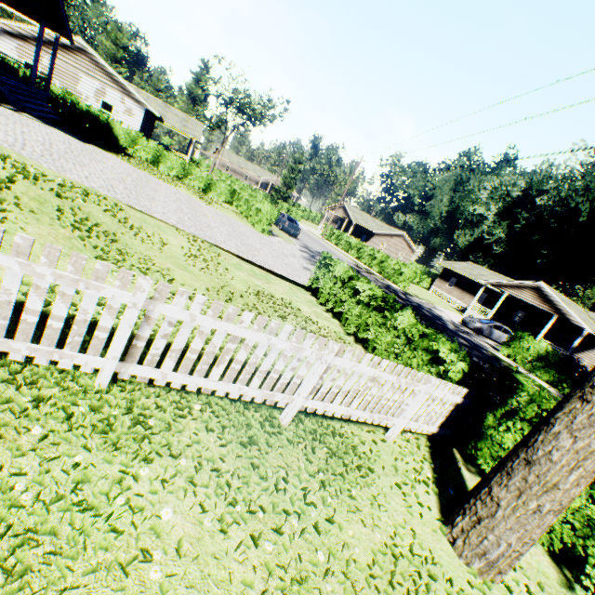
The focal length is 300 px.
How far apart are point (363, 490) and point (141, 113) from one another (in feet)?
105

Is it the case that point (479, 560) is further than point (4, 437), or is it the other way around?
point (479, 560)

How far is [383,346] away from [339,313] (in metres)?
3.99

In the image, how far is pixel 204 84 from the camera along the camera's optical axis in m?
41.2

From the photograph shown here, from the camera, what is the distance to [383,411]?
5285 millimetres

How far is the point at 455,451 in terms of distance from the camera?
645 centimetres

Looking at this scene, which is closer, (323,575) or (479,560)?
(323,575)

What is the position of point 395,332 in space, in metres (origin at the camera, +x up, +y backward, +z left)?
(-0.99, -8.42, -2.78)

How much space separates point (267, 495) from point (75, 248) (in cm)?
525

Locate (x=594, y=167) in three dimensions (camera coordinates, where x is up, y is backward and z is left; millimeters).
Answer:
(15993, -36688, -36630)

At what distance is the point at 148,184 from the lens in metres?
14.8

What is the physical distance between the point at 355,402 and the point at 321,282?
7821mm

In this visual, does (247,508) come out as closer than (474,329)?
Yes

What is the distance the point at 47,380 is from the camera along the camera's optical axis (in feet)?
9.57

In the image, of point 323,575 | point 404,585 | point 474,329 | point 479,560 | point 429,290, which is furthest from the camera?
point 429,290

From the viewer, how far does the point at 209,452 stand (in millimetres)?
3270

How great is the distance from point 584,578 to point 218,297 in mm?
7881

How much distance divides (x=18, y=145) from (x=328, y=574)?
1285 centimetres

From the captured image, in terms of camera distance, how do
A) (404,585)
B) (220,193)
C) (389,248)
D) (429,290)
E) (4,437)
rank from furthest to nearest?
1. (389,248)
2. (429,290)
3. (220,193)
4. (404,585)
5. (4,437)

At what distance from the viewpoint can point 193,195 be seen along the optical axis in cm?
2003

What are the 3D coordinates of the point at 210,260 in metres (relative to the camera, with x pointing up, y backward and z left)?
(1.16, -9.41, 2.75)

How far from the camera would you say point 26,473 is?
2.19m

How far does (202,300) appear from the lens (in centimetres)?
321
